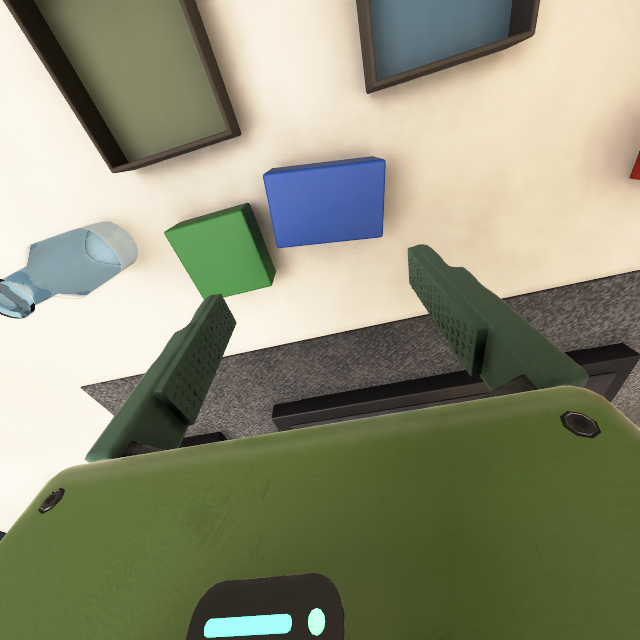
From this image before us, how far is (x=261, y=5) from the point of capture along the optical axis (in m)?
0.149

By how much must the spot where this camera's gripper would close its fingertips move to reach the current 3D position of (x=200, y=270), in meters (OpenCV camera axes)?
(-0.096, -0.023, 0.067)

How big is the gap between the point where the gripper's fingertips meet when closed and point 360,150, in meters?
0.123

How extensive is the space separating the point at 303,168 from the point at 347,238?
2.14 inches

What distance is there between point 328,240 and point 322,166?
47 mm

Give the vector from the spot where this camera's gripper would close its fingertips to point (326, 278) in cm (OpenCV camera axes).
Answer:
(0.9, -2.3, 10.6)

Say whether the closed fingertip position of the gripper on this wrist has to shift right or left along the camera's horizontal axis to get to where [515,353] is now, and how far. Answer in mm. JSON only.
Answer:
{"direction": "right", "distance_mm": 53}

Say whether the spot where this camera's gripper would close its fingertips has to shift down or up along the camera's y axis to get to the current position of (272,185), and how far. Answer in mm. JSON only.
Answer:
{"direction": "up", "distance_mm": 71}

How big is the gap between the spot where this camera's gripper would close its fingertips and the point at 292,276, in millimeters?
110

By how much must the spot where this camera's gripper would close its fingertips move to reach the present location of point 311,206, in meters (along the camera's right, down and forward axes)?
(-0.003, -0.060, 0.031)

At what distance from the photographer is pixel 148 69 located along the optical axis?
0.526 ft

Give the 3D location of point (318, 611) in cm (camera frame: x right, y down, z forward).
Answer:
(0.0, 3.3, 2.9)

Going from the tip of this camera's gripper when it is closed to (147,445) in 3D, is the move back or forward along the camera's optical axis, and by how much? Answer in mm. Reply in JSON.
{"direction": "back", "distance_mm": 70}

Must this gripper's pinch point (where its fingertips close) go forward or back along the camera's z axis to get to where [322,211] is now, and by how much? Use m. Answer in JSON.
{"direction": "forward", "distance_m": 0.033}

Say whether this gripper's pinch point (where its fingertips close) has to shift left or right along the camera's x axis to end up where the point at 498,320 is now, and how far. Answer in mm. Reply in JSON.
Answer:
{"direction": "right", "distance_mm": 55}

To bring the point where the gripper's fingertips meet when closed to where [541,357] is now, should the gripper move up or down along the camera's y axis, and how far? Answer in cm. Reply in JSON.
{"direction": "down", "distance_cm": 2.7}

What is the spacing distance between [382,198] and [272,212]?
0.076m

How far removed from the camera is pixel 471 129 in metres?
0.185

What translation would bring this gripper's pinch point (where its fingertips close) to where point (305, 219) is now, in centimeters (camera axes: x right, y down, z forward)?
(-0.7, -5.3, 3.5)

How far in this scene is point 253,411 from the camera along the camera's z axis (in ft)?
1.205
